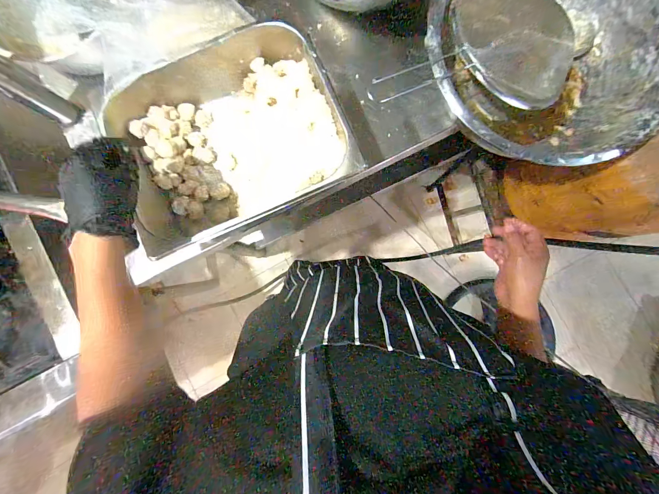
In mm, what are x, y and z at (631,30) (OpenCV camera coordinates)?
(451, -324, 450)

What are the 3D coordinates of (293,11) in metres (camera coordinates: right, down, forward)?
(-0.062, -0.408, 0.520)

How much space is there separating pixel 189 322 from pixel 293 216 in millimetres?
649

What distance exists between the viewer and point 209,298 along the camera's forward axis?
131.2cm

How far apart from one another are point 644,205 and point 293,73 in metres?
0.607

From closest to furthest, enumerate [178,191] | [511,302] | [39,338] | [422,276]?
[511,302] → [178,191] → [39,338] → [422,276]

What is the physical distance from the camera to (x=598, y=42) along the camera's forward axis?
1.593 ft

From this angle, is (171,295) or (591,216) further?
(171,295)

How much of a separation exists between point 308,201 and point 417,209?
1.499 ft

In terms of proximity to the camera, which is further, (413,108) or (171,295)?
(171,295)

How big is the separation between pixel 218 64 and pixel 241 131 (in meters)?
0.100

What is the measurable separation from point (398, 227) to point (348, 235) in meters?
0.217

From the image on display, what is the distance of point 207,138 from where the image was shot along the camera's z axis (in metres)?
0.511

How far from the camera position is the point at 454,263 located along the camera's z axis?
127.1 cm

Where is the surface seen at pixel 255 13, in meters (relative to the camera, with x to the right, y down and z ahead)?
(-0.128, -0.404, 0.520)

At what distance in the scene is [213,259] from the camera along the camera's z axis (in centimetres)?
128.1

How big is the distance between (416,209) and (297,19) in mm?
876

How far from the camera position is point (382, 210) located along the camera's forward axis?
125.8 cm

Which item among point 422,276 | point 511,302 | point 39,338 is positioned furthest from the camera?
point 422,276

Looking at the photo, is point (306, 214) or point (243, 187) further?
point (306, 214)

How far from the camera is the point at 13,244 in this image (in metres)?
0.541

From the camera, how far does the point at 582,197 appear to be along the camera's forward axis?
1.979 feet

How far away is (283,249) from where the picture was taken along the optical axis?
4.283 ft
